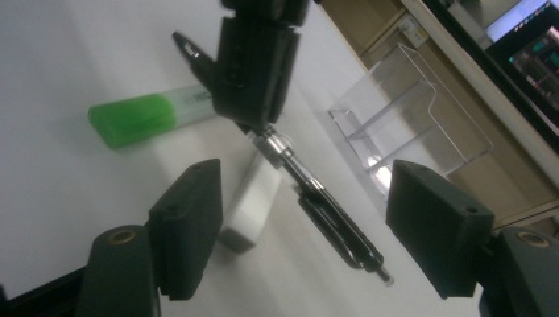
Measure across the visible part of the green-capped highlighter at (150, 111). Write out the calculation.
True size ≈ 2.5 cm
Edge pixels: (147, 95), (156, 135)
Size in the image = √((156 − 147)² + (135 − 95)²) = 41 px
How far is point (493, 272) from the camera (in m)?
0.063
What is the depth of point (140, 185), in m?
0.153
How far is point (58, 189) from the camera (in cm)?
13.0
